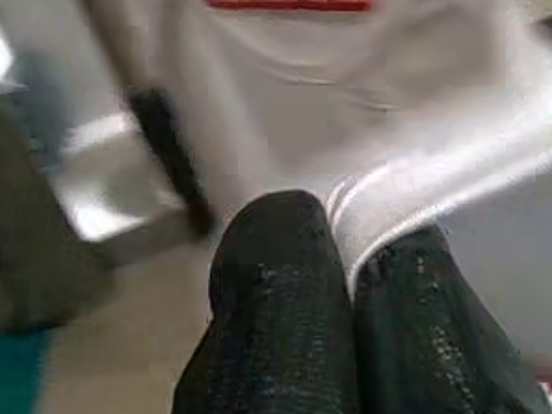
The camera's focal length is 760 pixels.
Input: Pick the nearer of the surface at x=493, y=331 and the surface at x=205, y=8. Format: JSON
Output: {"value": "surface at x=493, y=331"}
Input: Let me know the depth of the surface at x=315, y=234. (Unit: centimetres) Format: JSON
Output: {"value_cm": 7.7}
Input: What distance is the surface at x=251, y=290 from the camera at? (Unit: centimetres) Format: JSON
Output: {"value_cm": 6.9}
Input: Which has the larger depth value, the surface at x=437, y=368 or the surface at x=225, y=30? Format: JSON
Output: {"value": "surface at x=225, y=30"}
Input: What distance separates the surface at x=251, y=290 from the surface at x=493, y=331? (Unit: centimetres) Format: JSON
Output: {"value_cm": 2.2}
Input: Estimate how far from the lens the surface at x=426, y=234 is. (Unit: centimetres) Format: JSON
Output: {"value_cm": 8.0}
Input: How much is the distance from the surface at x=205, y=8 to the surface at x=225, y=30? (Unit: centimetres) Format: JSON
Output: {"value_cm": 2.0}
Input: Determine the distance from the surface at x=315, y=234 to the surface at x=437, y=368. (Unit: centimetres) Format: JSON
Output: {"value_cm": 2.0}
